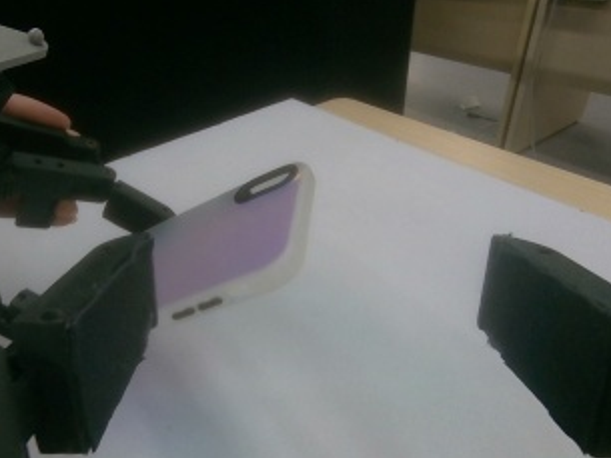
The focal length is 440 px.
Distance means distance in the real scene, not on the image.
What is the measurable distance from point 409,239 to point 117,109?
34.45 inches

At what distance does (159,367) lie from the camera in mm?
264

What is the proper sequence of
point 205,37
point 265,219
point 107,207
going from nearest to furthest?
point 265,219
point 107,207
point 205,37

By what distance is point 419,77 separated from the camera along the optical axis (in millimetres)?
2664

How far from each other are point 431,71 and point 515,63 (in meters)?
1.181

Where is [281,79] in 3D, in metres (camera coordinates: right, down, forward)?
(-0.078, -0.477, 1.379)

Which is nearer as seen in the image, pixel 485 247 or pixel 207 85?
pixel 485 247

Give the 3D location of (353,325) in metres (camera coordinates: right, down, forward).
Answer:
(0.031, 0.063, 0.288)

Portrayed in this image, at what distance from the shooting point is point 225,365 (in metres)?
0.265

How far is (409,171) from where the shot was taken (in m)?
0.449

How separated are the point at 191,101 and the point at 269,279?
3.659 ft

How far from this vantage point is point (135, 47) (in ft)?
3.223

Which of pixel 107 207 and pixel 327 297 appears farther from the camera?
pixel 327 297

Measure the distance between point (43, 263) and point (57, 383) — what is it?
13.47 inches

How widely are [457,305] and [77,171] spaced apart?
24.8 cm

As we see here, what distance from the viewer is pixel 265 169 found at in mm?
465

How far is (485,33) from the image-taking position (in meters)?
1.651

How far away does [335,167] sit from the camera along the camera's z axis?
1.516 feet

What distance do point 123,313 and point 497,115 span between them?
2354 millimetres

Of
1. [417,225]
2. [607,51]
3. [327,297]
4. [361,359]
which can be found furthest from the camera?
[607,51]

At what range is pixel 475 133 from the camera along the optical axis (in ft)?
6.594

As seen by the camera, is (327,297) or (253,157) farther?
(253,157)

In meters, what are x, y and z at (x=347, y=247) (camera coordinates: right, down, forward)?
(0.033, 0.015, 0.356)
